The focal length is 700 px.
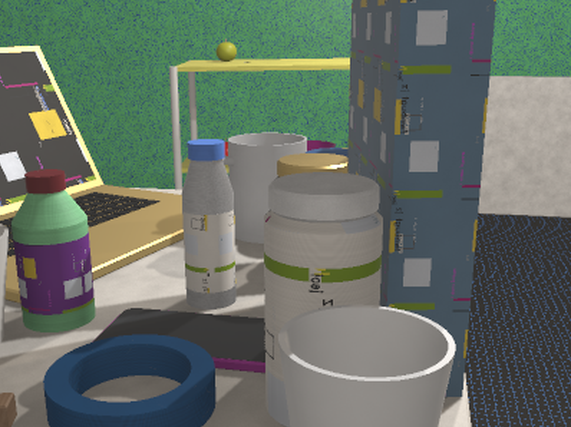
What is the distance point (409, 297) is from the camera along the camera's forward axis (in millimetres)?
428

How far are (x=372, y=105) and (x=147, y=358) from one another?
0.751 ft

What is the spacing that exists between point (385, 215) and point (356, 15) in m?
0.19

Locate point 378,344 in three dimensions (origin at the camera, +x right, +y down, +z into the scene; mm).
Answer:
(46, 65, 349)

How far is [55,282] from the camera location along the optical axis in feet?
1.73

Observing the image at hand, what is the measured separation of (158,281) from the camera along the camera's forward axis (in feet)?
2.12

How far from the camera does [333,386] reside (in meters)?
0.28

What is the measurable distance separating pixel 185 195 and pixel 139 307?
10.6cm

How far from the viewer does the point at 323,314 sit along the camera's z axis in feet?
1.13

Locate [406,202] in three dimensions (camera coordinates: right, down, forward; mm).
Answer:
(70, -6, 412)

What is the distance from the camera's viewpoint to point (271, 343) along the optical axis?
0.40 m

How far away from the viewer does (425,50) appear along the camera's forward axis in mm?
390

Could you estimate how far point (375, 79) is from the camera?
1.518 feet

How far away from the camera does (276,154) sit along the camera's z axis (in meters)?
0.73

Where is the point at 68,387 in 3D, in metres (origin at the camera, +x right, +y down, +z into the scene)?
(-0.129, 0.104, 0.407)
